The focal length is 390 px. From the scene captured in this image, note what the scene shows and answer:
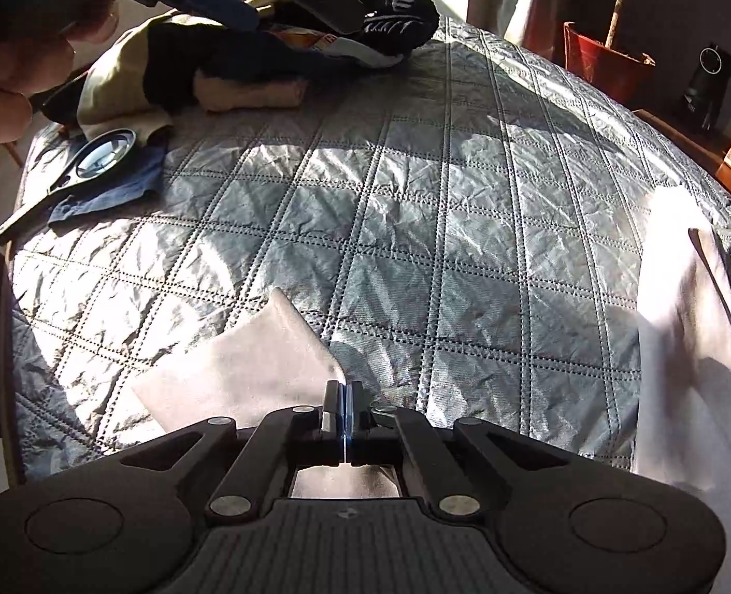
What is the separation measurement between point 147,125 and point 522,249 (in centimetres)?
32.6

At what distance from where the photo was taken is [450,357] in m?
0.182

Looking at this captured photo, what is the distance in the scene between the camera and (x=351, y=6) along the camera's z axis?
0.123 m

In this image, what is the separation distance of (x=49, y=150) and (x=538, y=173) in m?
0.504

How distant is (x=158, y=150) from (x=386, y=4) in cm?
26.4

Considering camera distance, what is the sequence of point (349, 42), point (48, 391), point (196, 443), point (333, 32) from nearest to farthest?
point (196, 443), point (48, 391), point (349, 42), point (333, 32)

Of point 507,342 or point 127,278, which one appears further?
point 127,278

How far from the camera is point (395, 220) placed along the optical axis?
0.755 ft

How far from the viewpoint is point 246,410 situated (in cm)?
16.1

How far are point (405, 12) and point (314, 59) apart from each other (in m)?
0.115

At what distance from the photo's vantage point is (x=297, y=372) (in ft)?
0.573

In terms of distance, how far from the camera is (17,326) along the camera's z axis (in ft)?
0.614

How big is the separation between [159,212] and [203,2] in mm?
147

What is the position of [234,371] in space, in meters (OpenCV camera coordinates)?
(-0.062, 0.035, 0.176)

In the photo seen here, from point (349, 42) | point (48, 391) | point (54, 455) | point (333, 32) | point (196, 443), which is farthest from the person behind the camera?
point (333, 32)

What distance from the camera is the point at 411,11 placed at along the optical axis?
301 mm

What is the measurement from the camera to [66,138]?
0.323 metres

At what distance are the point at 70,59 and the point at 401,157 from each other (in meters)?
0.224

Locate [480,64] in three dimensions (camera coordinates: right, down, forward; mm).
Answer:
(138, -273, 383)

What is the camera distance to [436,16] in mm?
311

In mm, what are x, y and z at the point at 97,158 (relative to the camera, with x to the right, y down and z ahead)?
(-238, -125, 269)

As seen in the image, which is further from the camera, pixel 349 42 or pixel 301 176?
pixel 349 42

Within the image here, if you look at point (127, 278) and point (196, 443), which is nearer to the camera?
point (196, 443)
